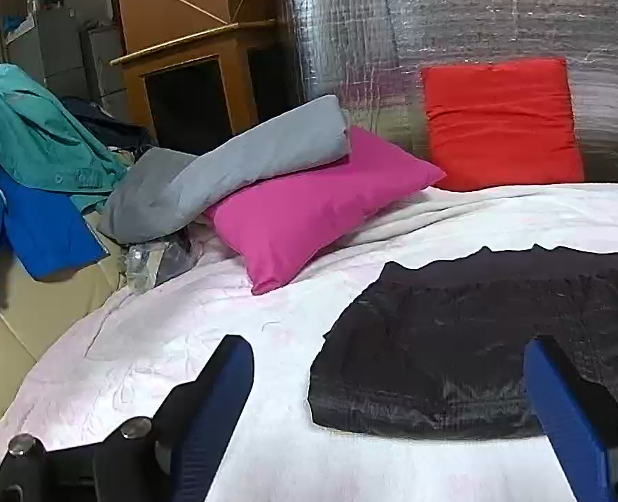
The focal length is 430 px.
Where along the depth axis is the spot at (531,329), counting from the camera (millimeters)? I'd estimate 396 mm.
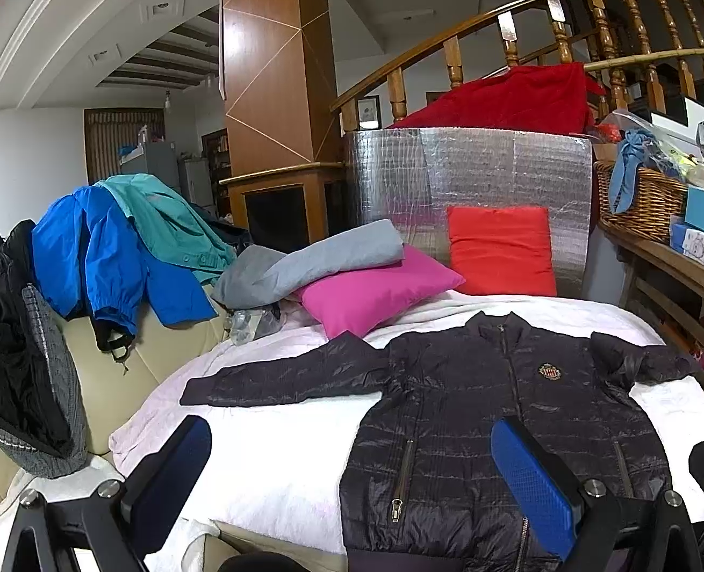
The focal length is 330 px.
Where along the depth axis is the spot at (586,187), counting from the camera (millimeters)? I'd estimate 997 mm.
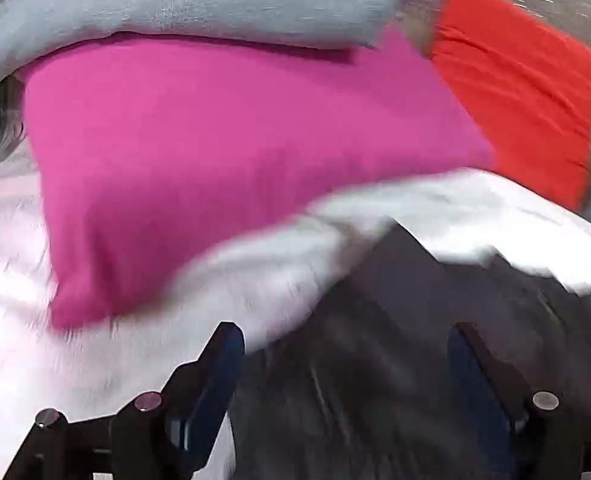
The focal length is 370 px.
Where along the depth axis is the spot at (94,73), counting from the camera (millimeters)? I'd estimate 189 mm.
